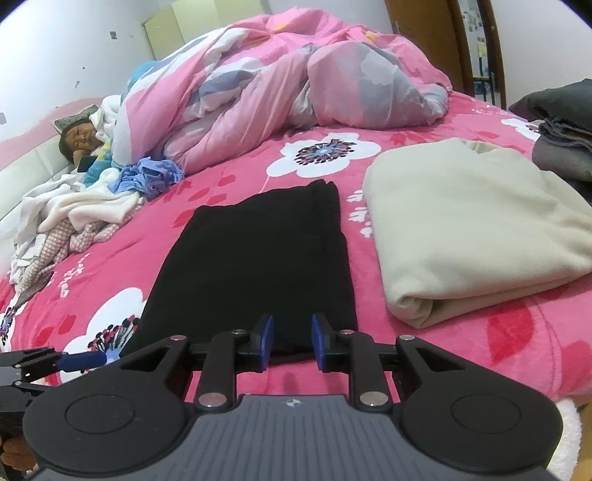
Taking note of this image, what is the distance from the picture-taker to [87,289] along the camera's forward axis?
38.4 cm

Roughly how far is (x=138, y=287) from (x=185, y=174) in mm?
501

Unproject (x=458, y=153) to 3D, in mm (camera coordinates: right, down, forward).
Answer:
(185, -114, 255)

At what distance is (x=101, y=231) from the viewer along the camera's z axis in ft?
1.872

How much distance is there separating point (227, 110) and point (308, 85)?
0.238 m

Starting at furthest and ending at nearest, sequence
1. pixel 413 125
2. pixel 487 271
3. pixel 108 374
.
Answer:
pixel 413 125 → pixel 487 271 → pixel 108 374

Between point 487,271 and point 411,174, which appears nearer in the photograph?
point 487,271

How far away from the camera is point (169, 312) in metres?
0.260

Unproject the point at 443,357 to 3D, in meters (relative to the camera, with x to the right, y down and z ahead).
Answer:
(0.046, 0.032, 0.072)

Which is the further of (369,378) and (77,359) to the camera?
(77,359)

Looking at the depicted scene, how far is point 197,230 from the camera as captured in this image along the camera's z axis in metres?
0.366

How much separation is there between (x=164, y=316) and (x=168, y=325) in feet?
0.059

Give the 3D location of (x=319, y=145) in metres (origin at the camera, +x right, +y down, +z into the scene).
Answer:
(0.058, -0.252, 0.603)

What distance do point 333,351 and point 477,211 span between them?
7.03 inches

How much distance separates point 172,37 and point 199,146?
6.573 feet

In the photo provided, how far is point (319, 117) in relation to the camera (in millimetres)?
682

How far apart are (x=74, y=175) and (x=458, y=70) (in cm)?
300.7

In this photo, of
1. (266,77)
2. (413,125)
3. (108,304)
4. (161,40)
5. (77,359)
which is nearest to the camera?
(77,359)

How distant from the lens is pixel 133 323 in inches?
10.95

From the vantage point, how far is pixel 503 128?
462 mm

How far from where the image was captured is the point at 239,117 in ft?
2.181

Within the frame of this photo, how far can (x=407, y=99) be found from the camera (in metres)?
0.499

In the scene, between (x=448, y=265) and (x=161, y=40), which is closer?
(x=448, y=265)
